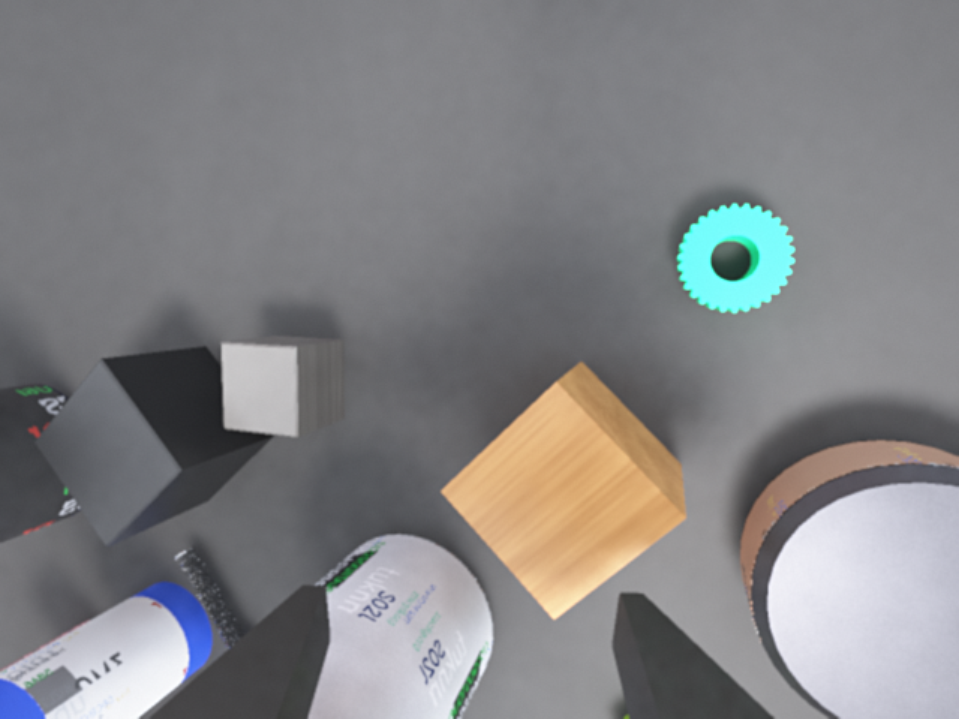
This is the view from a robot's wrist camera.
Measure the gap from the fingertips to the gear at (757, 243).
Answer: 13.5cm
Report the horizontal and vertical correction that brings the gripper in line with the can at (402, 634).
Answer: left: 2.3cm and down: 4.2cm
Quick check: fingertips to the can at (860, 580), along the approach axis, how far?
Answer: 2.3cm
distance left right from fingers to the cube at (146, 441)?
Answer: left: 12.4cm
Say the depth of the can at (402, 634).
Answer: 18.2cm
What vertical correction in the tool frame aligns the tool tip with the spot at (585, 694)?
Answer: down: 10.1cm
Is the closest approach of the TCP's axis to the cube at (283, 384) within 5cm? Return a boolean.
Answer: false
